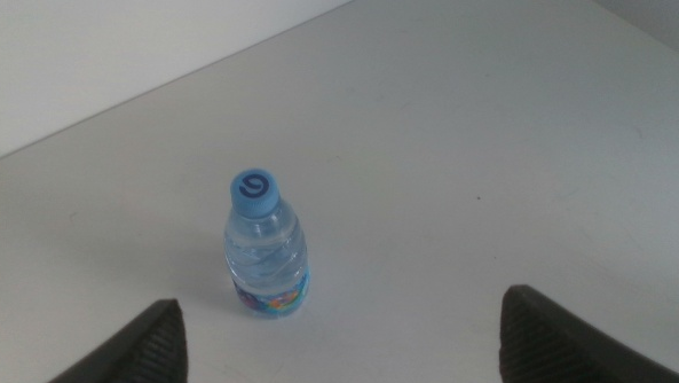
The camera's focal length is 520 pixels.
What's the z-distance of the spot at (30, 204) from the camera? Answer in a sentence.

From where the picture was taken, the spot at (30, 204) is about 53.4cm away.

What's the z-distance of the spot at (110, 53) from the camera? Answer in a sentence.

The distance between the lens and the spot at (110, 53) is 56.6cm.

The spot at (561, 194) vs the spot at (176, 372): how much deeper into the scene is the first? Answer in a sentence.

The depth of the spot at (561, 194) minus the depth of the spot at (176, 372) comes out to 43.3cm.

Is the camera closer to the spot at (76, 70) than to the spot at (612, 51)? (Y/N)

Y

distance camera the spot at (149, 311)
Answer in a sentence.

In this image, the depth of the spot at (149, 311) is roughly 10.7cm.

